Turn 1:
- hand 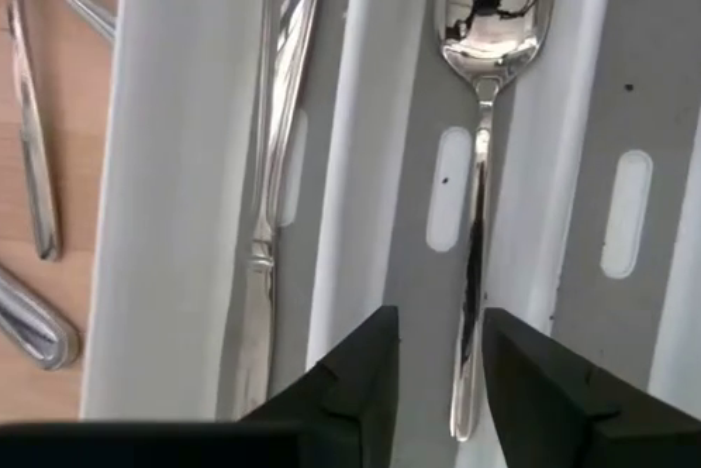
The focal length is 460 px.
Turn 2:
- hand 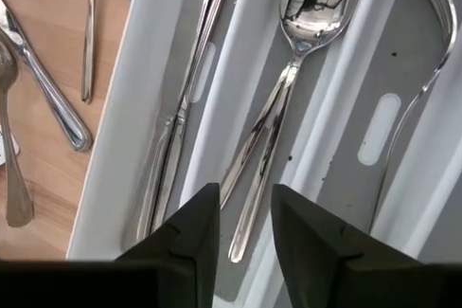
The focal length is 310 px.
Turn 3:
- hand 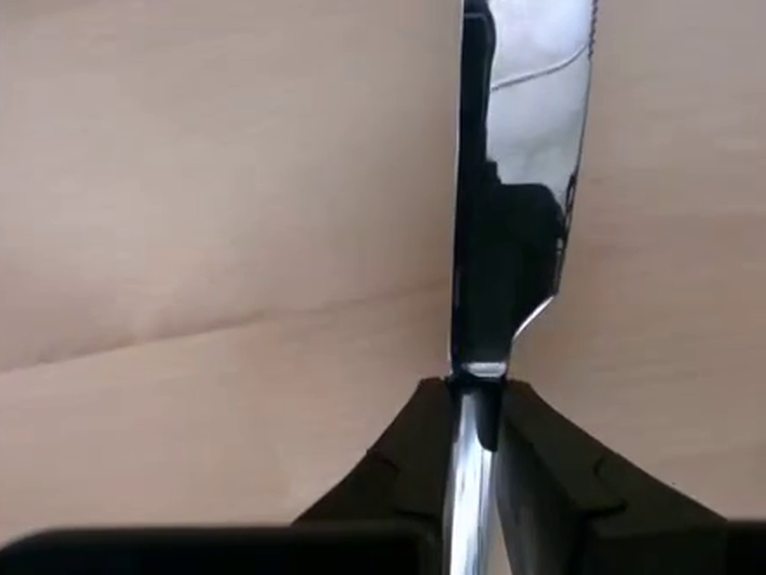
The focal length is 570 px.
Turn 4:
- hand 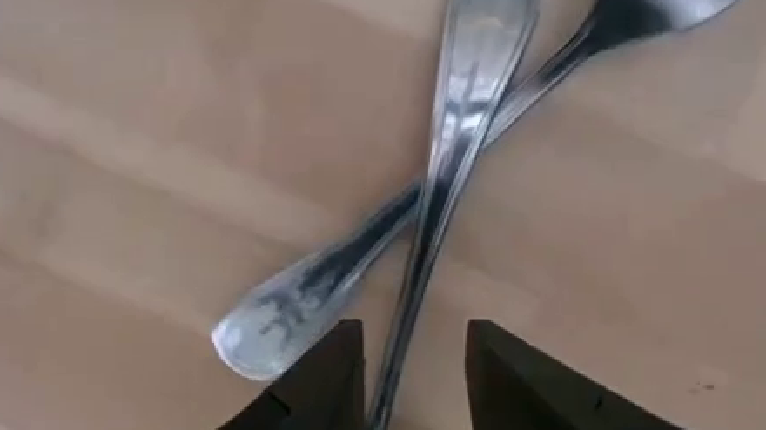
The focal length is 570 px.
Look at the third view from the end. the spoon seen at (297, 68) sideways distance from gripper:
0.039 m to the right
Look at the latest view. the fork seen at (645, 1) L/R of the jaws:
right
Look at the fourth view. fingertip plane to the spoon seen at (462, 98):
0.056 m
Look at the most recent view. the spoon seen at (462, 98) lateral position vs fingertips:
0.014 m to the right
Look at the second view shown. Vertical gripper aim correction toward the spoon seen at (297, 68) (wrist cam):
up
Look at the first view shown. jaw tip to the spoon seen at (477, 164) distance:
0.069 m
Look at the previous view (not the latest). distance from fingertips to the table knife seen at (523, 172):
0.045 m
